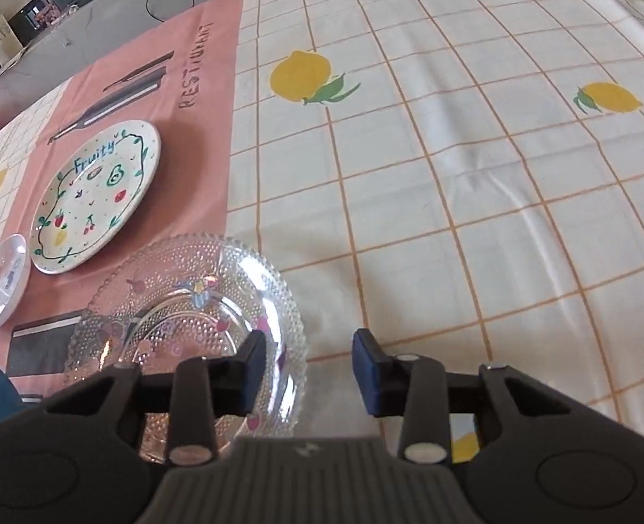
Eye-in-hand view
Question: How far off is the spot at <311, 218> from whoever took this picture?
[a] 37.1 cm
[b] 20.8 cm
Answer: b

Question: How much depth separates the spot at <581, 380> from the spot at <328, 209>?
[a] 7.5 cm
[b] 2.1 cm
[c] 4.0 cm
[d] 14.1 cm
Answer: a

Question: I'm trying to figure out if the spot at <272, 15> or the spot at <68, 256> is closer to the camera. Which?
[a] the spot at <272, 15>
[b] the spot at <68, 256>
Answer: b

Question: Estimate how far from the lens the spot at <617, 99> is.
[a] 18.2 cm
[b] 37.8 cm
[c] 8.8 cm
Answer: a

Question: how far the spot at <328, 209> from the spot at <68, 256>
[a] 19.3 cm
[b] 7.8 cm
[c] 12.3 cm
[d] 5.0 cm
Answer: a

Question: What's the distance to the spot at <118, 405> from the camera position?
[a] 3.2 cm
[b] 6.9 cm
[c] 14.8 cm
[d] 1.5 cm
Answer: b

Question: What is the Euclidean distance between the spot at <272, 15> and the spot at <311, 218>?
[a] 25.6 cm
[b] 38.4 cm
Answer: a

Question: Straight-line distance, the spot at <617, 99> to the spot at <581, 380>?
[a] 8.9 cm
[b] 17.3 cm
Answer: b

